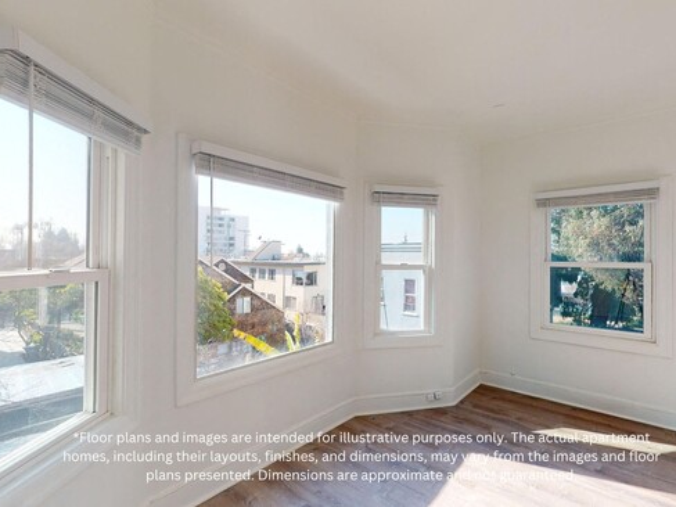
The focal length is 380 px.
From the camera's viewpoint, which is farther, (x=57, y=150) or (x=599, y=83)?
(x=599, y=83)

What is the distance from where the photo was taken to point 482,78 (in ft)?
8.33

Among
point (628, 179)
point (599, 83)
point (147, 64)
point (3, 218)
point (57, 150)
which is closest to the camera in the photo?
point (3, 218)

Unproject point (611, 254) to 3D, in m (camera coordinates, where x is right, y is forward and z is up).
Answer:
(2.50, 3.31, -0.01)

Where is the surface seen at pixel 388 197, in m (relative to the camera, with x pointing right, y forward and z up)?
(0.46, 3.32, 0.49)

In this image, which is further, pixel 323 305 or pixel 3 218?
pixel 323 305

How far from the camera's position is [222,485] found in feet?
7.54

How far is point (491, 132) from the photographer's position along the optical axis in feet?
11.9

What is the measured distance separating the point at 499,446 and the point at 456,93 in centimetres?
264

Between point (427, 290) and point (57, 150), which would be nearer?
point (57, 150)

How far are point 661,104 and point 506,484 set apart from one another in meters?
3.10

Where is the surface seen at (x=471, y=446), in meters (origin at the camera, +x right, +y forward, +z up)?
(0.99, 2.73, -1.42)

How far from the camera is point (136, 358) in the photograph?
73.2 inches

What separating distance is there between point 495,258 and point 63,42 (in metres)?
3.78

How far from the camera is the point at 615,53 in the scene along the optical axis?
7.14 ft

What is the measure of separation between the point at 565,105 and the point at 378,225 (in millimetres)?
1806

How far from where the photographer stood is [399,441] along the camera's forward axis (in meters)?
2.83

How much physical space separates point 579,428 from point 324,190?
2.82 meters

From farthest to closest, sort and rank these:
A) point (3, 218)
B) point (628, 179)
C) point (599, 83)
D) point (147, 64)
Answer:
1. point (628, 179)
2. point (599, 83)
3. point (147, 64)
4. point (3, 218)

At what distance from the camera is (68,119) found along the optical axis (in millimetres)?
1391

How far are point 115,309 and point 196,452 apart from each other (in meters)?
0.97

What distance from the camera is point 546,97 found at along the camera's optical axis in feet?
9.27

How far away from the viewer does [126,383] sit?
181 centimetres
